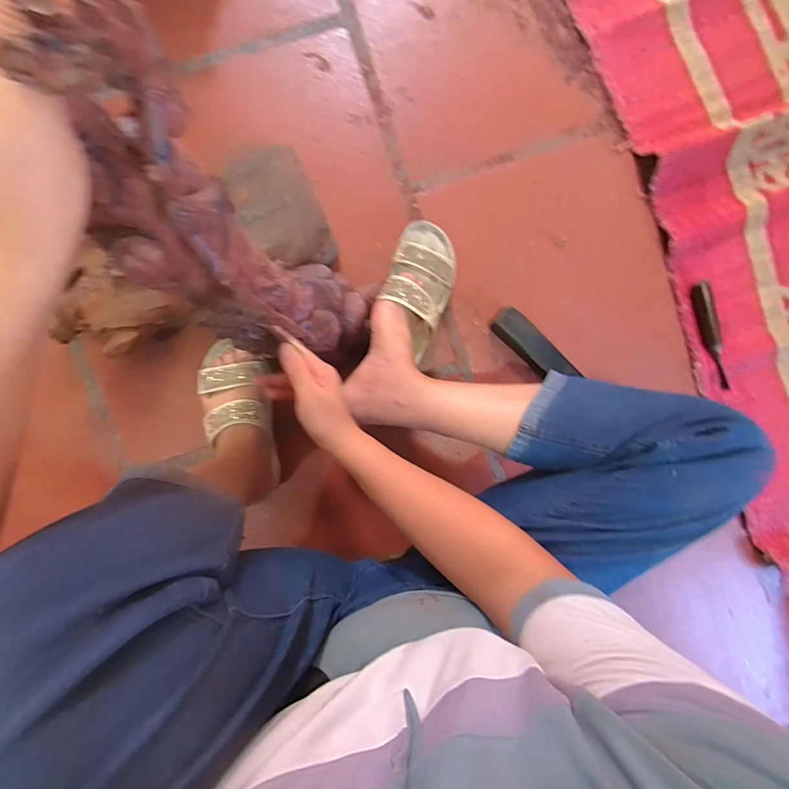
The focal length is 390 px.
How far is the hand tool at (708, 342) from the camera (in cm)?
59.9
